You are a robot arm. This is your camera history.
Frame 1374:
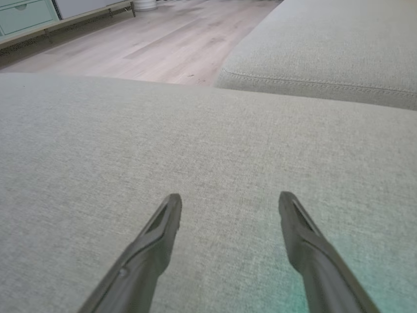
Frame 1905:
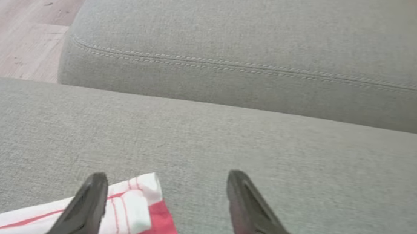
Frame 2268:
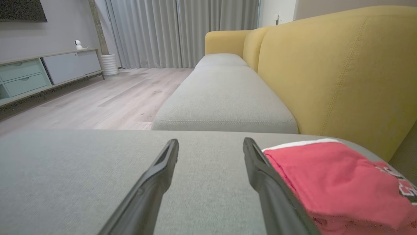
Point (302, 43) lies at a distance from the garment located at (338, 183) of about 617 mm.
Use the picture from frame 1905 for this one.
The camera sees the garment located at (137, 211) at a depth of 137 mm.
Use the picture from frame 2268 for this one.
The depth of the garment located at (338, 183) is 197 mm.
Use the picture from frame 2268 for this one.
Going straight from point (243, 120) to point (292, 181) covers 381 mm.
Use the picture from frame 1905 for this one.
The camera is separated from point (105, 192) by 96 mm.
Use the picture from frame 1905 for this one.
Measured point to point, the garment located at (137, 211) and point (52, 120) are 131 mm apart.
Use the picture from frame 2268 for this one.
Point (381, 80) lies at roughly 396 mm from the camera.
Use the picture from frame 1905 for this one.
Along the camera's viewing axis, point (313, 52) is 386 mm out.
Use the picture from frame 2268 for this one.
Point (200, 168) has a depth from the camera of 293 mm.
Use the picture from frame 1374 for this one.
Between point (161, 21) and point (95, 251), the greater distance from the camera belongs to point (161, 21).
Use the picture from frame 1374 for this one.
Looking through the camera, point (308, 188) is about 142 mm away.
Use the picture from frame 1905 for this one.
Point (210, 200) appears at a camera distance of 181 mm.
